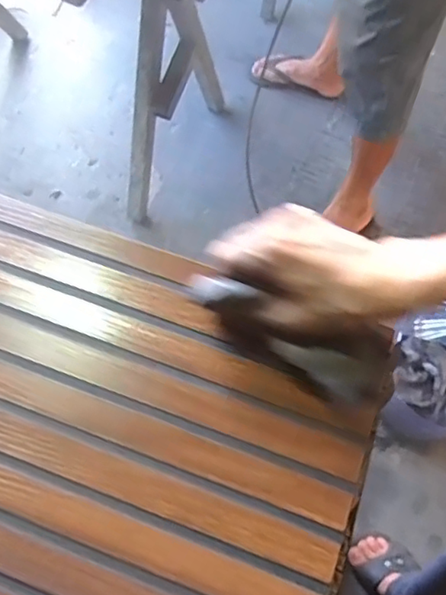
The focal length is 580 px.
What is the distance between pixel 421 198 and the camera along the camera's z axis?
56.86 inches

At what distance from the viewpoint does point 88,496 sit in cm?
39.1

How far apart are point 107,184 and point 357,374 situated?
114.9 cm

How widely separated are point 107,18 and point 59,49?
0.515 feet

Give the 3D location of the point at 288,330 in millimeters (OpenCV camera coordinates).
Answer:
(44, 22, 391)

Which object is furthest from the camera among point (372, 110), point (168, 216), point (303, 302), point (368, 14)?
point (168, 216)

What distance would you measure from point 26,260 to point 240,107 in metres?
1.201

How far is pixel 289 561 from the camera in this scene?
1.233 ft

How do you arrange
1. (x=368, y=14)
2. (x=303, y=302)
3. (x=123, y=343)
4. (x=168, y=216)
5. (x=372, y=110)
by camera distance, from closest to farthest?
(x=303, y=302) → (x=123, y=343) → (x=368, y=14) → (x=372, y=110) → (x=168, y=216)

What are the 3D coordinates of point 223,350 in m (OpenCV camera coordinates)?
(0.001, 0.039, 0.433)

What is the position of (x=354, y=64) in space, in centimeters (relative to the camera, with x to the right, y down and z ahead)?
(23.0, -40.9, 98.6)

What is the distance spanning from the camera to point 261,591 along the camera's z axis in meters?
0.369

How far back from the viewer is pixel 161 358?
0.430 m

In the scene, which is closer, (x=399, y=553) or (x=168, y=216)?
(x=399, y=553)

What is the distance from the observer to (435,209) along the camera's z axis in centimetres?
144.1

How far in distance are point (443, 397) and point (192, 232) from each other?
2.238 ft

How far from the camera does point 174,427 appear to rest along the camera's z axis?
0.409 meters

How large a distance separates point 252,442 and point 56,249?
0.700ft

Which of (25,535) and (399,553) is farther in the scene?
(399,553)

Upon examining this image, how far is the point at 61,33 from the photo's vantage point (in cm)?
158.6

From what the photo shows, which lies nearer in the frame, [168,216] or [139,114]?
[139,114]

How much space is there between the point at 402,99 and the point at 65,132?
87.2cm

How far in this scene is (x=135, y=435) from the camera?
0.408m
